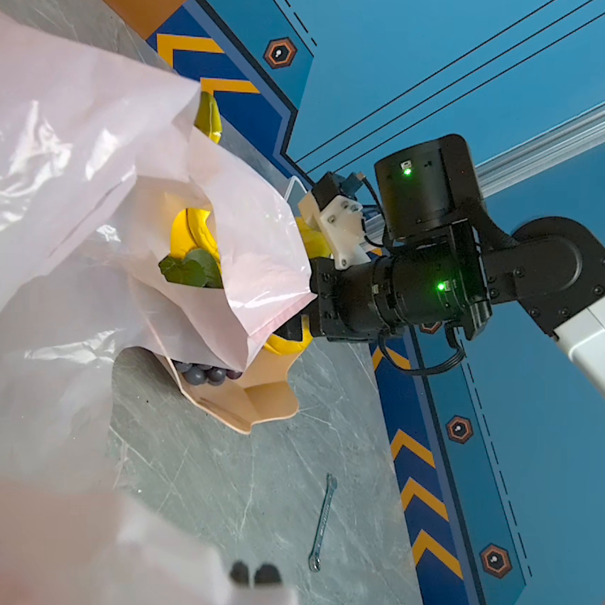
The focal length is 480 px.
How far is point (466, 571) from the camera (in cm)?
76.0
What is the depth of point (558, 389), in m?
0.760
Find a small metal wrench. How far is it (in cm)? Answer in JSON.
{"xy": [331, 483], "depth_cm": 61.2}
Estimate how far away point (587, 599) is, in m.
0.666
